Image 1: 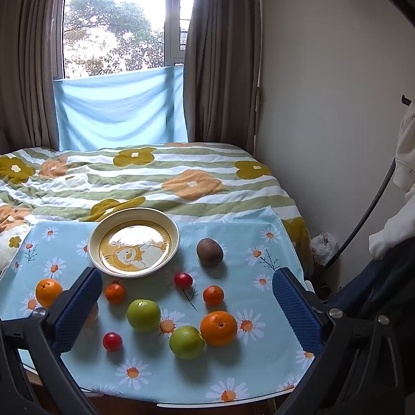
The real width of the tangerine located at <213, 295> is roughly 1.4 in.
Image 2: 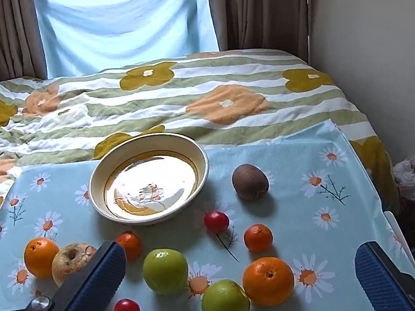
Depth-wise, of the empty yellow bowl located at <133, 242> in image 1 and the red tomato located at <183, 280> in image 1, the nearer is the red tomato.
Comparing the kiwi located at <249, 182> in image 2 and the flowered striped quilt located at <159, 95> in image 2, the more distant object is the flowered striped quilt.
